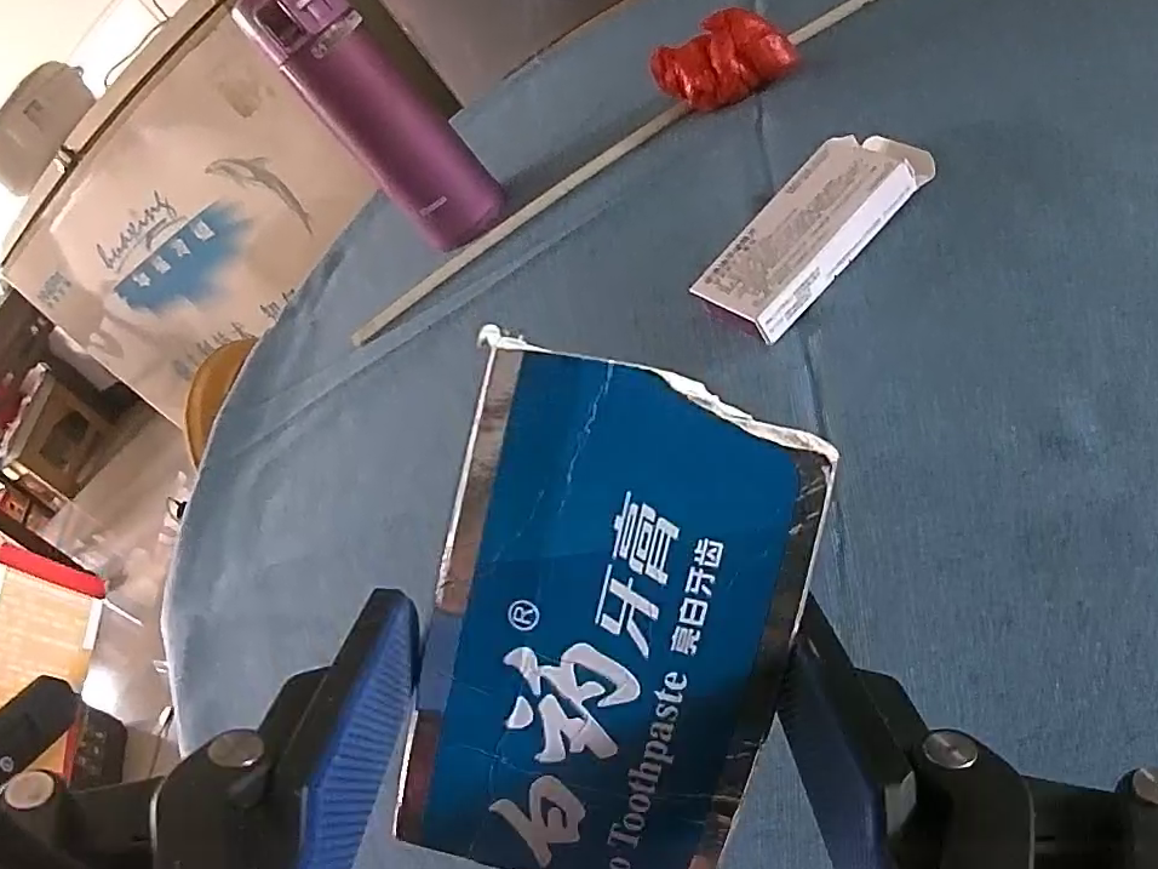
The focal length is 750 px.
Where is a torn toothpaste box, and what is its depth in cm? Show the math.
Position in the image: (620, 632)
Endpoints: (436, 587), (784, 669)
Size in pixels = sqrt((784 - 436)^2 + (669 - 587)^2) = 358 px
Physical size: about 5.2 cm
Distance = focal length * physical size / size in pixels = 750 * 5.2 / 358 = 10.9 cm
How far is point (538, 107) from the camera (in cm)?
58.8
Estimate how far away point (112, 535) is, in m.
2.197
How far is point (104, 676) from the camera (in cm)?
167.1
